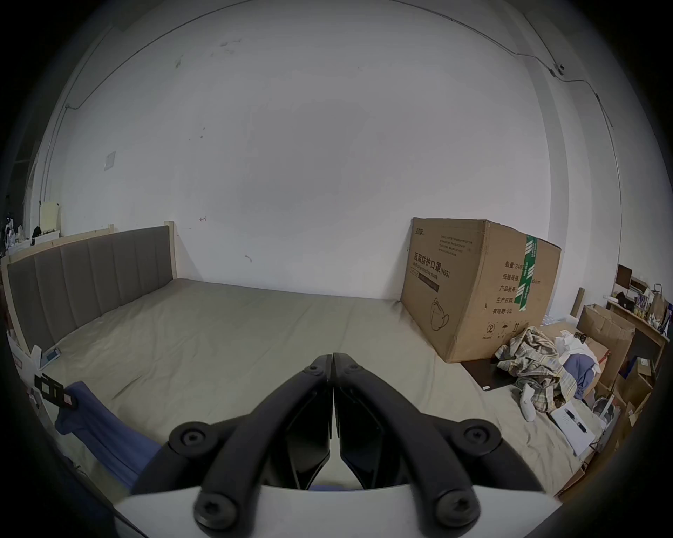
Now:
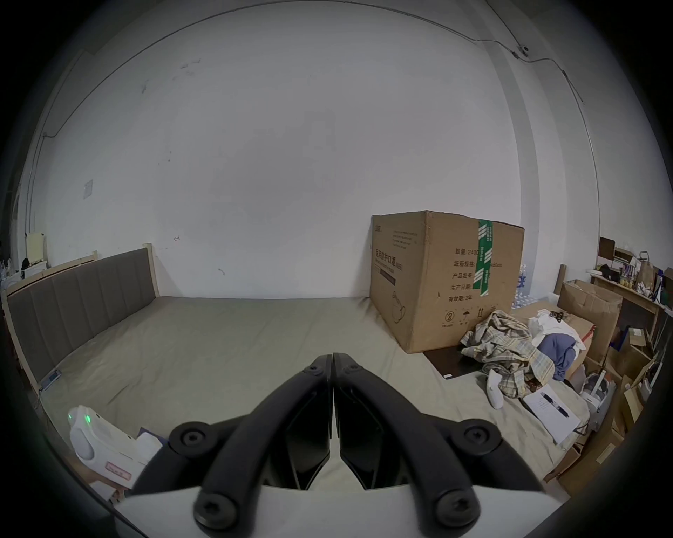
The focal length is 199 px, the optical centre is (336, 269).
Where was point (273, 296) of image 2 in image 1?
[301, 290]
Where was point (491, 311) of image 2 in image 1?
[525, 326]
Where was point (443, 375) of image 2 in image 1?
[482, 387]
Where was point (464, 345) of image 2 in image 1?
[498, 358]
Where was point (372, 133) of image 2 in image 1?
[419, 134]
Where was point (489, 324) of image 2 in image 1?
[523, 339]
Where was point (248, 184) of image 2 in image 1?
[287, 170]
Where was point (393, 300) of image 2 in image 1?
[433, 307]
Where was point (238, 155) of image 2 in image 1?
[279, 139]
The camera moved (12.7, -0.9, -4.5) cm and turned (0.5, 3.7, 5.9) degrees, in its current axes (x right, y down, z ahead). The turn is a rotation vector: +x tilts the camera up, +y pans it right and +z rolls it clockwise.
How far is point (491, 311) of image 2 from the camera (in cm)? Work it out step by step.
In image 1: (525, 326)
Lens distortion: too large to triangulate
Depth by eye ≈ 65.4 cm
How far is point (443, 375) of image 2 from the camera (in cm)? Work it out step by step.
In image 1: (482, 387)
Lens distortion: too large to triangulate
Depth by eye ≈ 52.0 cm
